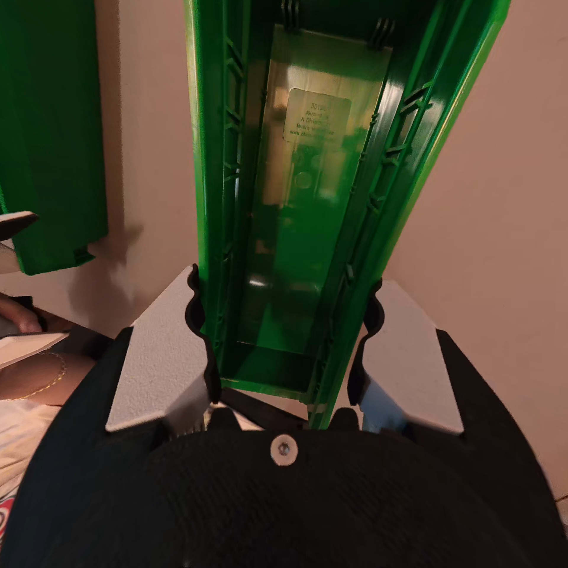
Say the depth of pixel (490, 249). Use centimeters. About 22.1 cm from the camera.
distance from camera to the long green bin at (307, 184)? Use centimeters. It's roughly 17.2 cm from the lens.
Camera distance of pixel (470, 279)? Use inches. It's roughly 9.3 in from the lens.
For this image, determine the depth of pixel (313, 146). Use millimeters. I'd say 163 mm.
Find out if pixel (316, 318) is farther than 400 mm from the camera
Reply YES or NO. NO
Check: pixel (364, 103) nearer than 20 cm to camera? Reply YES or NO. YES
